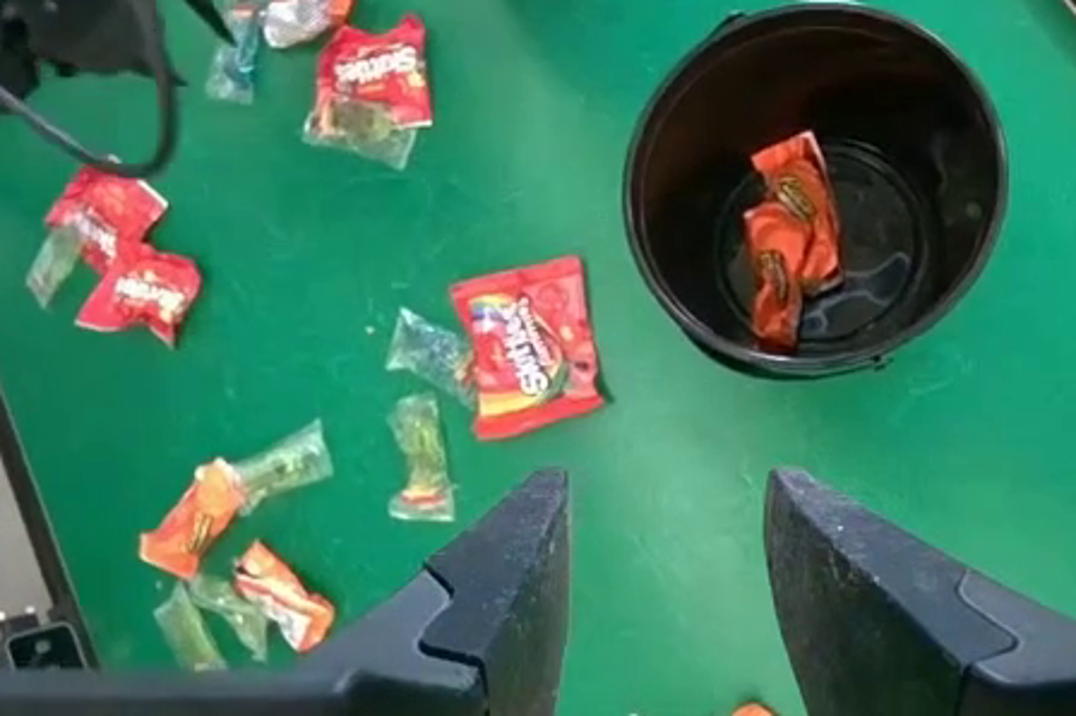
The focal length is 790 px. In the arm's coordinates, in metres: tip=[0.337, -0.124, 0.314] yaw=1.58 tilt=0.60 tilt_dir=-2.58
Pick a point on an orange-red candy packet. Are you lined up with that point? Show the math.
Orange-red candy packet: at (294, 609)
Going straight down, the gripper lands at: (836, 495)
Offset right in the picture ≈ -0.320 m
Offset up in the picture ≈ -0.069 m
Picture right, in the arm's axes = (cos(yaw), sin(yaw)) = (cos(1.58), sin(1.58)) = (-0.009, 1.000)
Picture up, in the arm's axes = (-sin(yaw), cos(yaw)) = (-1.000, -0.009)
Move = offset right × picture right + offset up × picture up = -0.320 × (-0.009, 1.000) + (-0.069) × (-1.000, -0.009) = (0.072, -0.319) m
Target = tip + move = (0.337, -0.124) + (0.072, -0.319) = (0.409, -0.443) m
Length of the move = √(0.072² + (-0.319)²) = 0.327 m
Lined up (within 0.02 m)? 0.327 ≥ 0.02, so no
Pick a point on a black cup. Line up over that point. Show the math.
Black cup: at (827, 68)
Going straight down, the gripper lands at: (836, 495)
Offset right in the picture ≈ 0.010 m
Offset up in the picture ≈ 0.187 m
Picture right, in the arm's axes = (cos(yaw), sin(yaw)) = (cos(1.58), sin(1.58)) = (-0.009, 1.000)
Picture up, in the arm's axes = (-sin(yaw), cos(yaw)) = (-1.000, -0.009)
Move = offset right × picture right + offset up × picture up = 0.010 × (-0.009, 1.000) + 0.187 × (-1.000, -0.009) = (-0.187, 0.008) m
Target = tip + move = (0.337, -0.124) + (-0.187, 0.008) = (0.150, -0.116) m
Length of the move = √((-0.187)² + 0.008²) = 0.187 m
Lined up before moving (within 0.02 m)? 0.187 ≥ 0.02, so no
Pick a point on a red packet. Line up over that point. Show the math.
Red packet: at (524, 313)
Going straight down, the gripper lands at: (836, 495)
Offset right in the picture ≈ -0.166 m
Offset up in the picture ≈ 0.104 m
Picture right, in the arm's axes = (cos(yaw), sin(yaw)) = (cos(1.58), sin(1.58)) = (-0.009, 1.000)
Picture up, in the arm's axes = (-sin(yaw), cos(yaw)) = (-1.000, -0.009)
Move = offset right × picture right + offset up × picture up = -0.166 × (-0.009, 1.000) + 0.104 × (-1.000, -0.009) = (-0.103, -0.167) m
Target = tip + move = (0.337, -0.124) + (-0.103, -0.167) = (0.234, -0.291) m
Length of the move = √((-0.103)² + (-0.167)²) = 0.196 m
Lined up before moving (within 0.02 m)? 0.196 ≥ 0.02, so no
